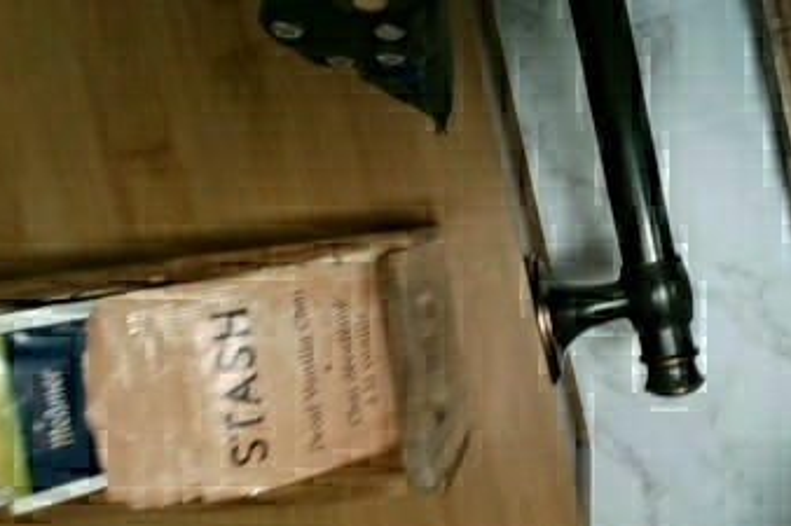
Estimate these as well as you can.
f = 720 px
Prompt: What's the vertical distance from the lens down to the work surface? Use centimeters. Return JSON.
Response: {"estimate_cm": 37.8}

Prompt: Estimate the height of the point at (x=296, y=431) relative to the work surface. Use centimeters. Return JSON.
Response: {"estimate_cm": 17.4}

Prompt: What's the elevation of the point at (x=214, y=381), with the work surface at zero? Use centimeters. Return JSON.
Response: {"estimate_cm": 18.4}

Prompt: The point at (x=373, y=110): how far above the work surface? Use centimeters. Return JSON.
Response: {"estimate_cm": 12.8}

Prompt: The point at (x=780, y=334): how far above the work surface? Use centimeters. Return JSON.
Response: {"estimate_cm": 0.0}

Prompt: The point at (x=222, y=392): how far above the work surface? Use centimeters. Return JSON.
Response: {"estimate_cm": 18.3}

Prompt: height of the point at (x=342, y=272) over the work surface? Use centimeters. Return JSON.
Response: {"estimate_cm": 17.0}

